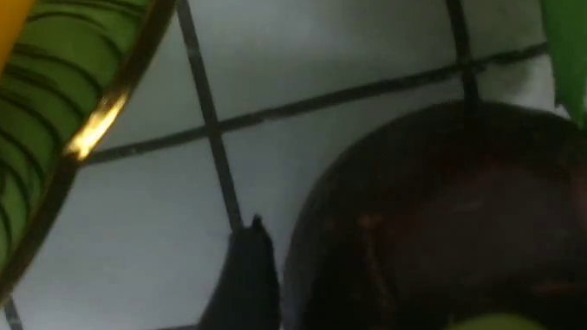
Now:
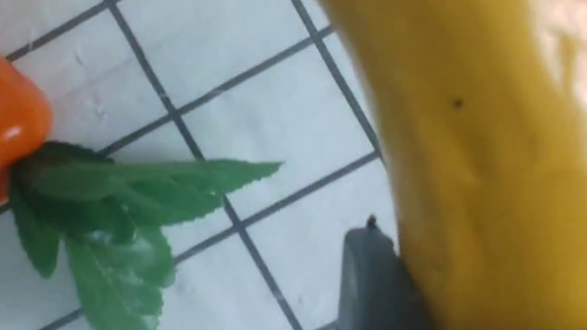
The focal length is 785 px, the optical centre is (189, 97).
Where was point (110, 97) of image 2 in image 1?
out of view
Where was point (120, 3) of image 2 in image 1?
out of view
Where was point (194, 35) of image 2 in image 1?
out of view
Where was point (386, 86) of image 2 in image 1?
moved
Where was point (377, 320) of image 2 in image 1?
on the gripper
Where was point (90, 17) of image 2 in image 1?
out of view
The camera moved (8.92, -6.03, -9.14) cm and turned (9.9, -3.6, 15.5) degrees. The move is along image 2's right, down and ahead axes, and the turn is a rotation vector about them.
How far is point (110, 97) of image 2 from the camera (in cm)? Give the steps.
Match in image 1: out of view, so can't triangulate
Estimated depth ≈ 24.0 cm
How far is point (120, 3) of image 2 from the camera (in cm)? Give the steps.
Match in image 1: out of view, so can't triangulate
Estimated depth ≈ 23.8 cm
